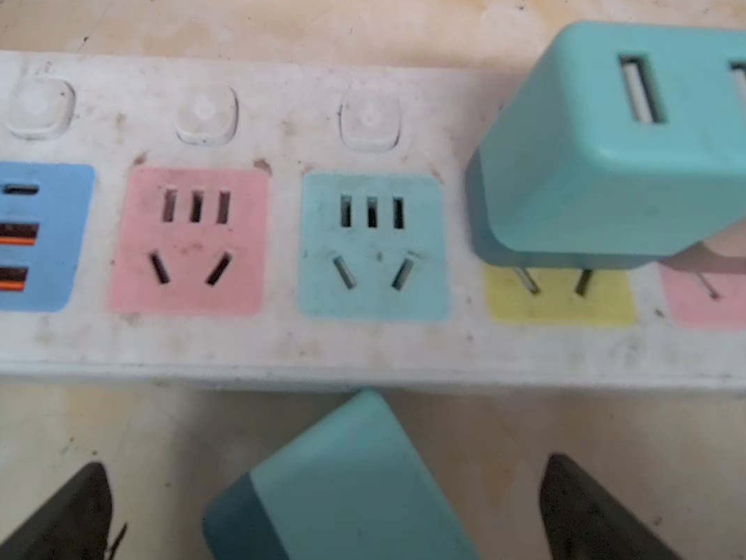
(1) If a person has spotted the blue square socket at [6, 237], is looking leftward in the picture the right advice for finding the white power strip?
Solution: no
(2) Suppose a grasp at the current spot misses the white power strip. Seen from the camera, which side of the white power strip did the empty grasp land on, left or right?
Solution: right
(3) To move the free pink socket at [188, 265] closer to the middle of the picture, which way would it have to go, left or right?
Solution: right
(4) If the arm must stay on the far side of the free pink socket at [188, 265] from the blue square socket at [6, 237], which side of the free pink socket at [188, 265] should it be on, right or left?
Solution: right
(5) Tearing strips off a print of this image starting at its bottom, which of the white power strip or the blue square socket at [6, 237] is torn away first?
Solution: the blue square socket
